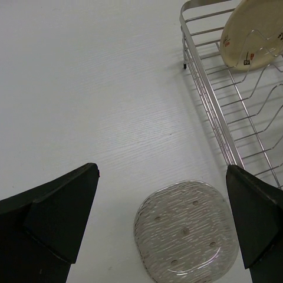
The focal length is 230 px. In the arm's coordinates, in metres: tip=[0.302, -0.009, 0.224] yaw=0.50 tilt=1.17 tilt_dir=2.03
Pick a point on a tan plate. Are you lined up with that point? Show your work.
Tan plate: at (274, 15)
Where the gripper would land if it went straight down: (151, 192)
Offset right in the image ≈ 0.174 m
Offset up in the image ≈ 0.255 m
Image right, in the arm's axes = (cos(yaw), sin(yaw)) = (cos(0.50), sin(0.50)) = (0.878, 0.479)
Image up, in the arm's axes = (-sin(yaw), cos(yaw)) = (-0.479, 0.878)
Move = offset right × image right + offset up × image up = 0.174 × (0.878, 0.479) + 0.255 × (-0.479, 0.878) = (0.031, 0.307) m
Goal = tip + move = (0.302, -0.009) + (0.031, 0.307) = (0.333, 0.298) m
Length of the move = √(0.031² + 0.307²) = 0.309 m
Lined up (within 0.02 m)? 0.309 ≥ 0.02, so no
